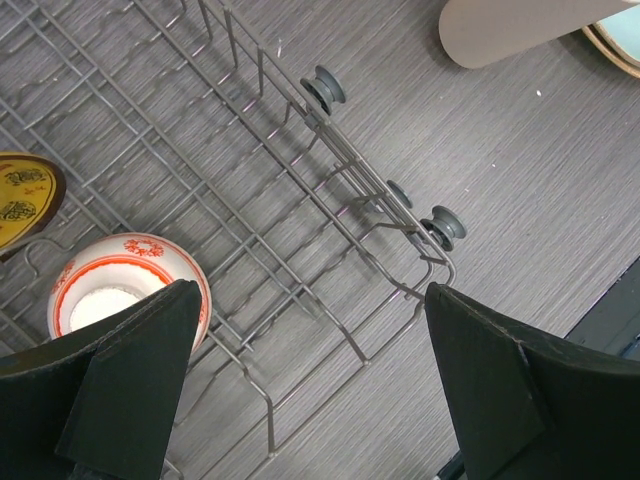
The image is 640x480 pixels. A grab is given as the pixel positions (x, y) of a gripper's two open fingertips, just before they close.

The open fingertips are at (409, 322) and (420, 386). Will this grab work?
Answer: No

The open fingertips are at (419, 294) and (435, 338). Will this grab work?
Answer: No

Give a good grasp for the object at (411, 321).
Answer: [[377, 317], [386, 354]]

